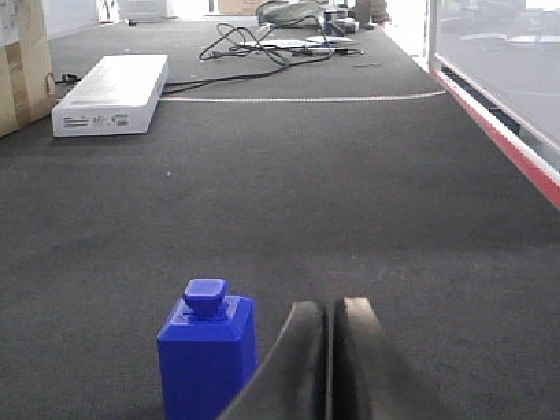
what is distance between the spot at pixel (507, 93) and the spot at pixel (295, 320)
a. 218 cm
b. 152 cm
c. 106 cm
c
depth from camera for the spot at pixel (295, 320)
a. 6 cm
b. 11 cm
b
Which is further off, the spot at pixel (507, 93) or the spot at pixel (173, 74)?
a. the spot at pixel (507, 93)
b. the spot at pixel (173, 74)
b
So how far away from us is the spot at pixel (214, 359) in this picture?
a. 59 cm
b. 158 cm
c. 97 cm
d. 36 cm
d
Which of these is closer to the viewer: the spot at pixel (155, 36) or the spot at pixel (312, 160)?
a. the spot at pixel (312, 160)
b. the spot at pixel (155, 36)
a
